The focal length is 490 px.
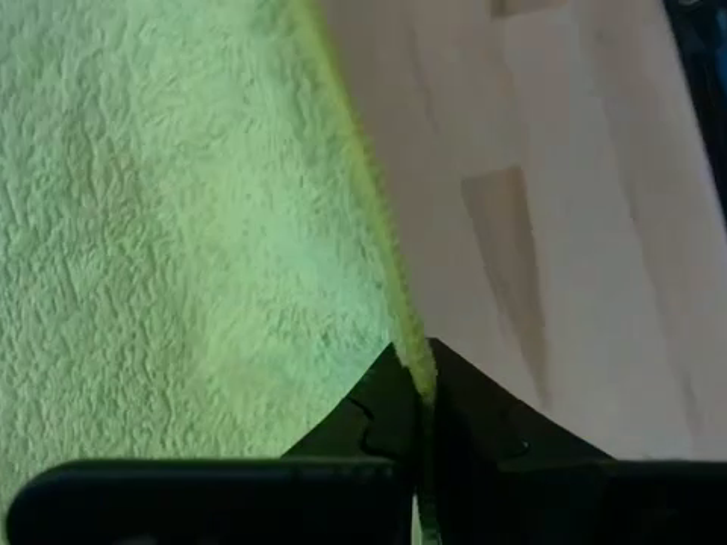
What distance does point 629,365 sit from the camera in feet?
0.77

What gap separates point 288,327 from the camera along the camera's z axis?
0.671 feet

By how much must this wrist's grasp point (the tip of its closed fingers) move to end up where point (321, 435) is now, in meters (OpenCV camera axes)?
(-0.019, 0.001, -0.046)

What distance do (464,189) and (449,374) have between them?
0.15m

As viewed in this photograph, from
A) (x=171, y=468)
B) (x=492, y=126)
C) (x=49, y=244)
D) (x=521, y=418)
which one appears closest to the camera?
(x=171, y=468)

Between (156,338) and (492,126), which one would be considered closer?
(156,338)

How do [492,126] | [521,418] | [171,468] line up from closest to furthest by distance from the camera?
[171,468] < [521,418] < [492,126]

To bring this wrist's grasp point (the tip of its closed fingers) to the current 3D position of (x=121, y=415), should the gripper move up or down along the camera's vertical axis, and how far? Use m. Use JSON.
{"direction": "down", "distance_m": 0.036}

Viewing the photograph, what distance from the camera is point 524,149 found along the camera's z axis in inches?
8.96

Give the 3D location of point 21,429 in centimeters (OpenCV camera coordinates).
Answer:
(-12.8, 5.9, 18.6)

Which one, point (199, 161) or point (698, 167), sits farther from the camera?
point (698, 167)

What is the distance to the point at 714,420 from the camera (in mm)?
242

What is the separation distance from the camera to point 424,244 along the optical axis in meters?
0.22

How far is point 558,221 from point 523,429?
18.5cm

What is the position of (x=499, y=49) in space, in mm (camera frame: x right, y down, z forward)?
(63, -104, 226)

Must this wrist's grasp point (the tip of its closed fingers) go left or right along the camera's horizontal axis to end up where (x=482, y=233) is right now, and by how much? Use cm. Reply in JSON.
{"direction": "right", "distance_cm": 4.1}

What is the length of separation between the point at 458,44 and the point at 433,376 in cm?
18.7

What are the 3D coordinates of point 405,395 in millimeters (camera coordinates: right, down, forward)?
(7, 19, 76)

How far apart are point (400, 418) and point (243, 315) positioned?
14.5cm

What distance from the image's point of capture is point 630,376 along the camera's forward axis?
234mm

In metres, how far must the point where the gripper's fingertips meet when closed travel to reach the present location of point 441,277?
0.11

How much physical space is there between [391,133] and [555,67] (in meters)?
0.09

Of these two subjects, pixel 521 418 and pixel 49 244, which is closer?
pixel 521 418

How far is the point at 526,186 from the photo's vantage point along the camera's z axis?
0.23m

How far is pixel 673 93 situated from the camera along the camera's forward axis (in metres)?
0.24

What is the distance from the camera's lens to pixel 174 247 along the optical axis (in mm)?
199

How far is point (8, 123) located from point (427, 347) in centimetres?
18.6
